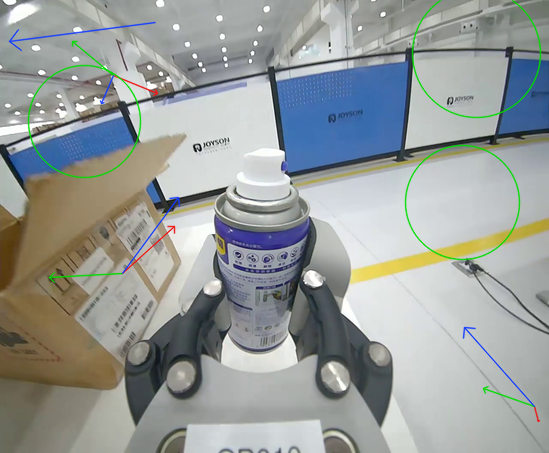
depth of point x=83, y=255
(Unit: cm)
22.1 centimeters.
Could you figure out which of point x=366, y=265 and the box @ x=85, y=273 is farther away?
Point x=366, y=265.
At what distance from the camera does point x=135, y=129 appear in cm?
206.6 centimeters.
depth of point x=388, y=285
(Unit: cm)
102.9 centimeters.
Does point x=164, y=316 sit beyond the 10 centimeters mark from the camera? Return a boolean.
True
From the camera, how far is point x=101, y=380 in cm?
23.4 centimeters.
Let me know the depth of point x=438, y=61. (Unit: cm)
209.9 centimeters.
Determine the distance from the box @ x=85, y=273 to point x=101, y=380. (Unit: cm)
13.0 centimeters.
